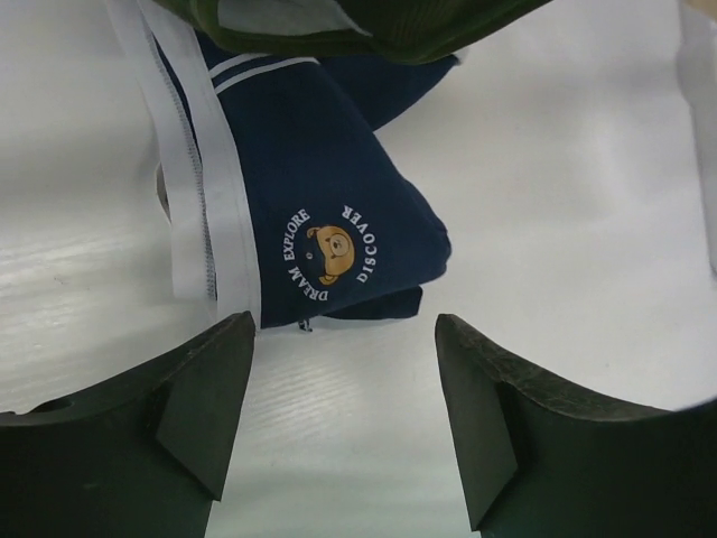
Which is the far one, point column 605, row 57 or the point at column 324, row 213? Point column 605, row 57.
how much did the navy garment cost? can't tell from the photo
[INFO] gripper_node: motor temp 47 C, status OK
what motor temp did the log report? 47 C
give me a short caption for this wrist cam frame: Gripper above folded clothing
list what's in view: A navy cloth item with white trim and a bear print, part of a green item, a white surface and two dark gripper fingers.
